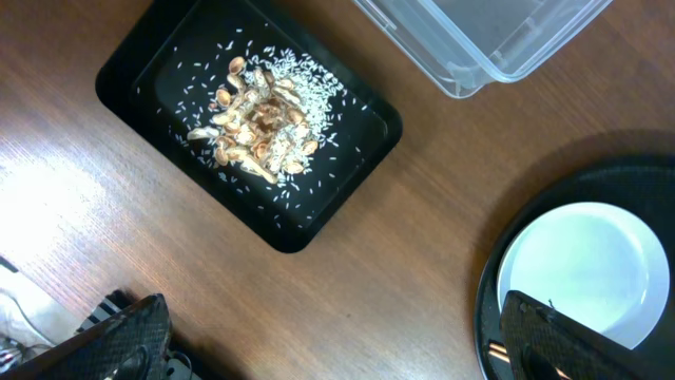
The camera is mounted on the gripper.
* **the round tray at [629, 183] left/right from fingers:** 0.323 metres right
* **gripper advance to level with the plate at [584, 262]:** 0.240 metres
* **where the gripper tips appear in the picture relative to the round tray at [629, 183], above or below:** below
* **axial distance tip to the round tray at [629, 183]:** 0.273 metres
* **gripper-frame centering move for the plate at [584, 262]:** 0.279 metres right, 0.170 metres down
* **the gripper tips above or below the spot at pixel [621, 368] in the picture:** above
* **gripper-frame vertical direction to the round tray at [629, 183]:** down
